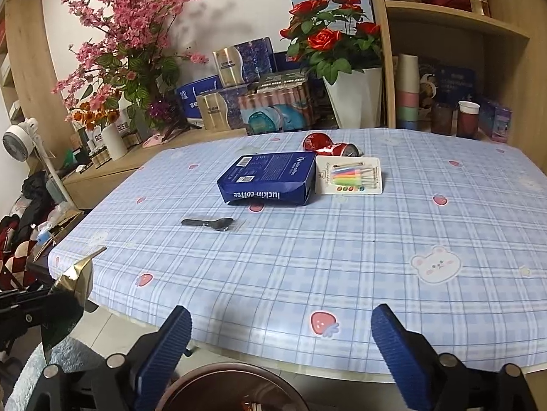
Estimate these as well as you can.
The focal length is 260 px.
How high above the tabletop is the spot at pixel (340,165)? It's 3.1 centimeters up.
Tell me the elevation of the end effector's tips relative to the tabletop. I'd estimate 11.1 centimeters.
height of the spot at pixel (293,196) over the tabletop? Its height is 2.3 centimeters.
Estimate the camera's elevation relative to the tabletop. The camera is at 22.3 centimeters.
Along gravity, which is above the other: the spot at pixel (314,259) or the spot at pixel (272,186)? It's the spot at pixel (272,186).
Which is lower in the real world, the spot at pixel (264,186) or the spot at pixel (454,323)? It's the spot at pixel (454,323).
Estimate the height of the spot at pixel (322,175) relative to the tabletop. It's 1.9 centimeters up.
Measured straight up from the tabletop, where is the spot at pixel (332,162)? Its height is 3.5 centimeters.
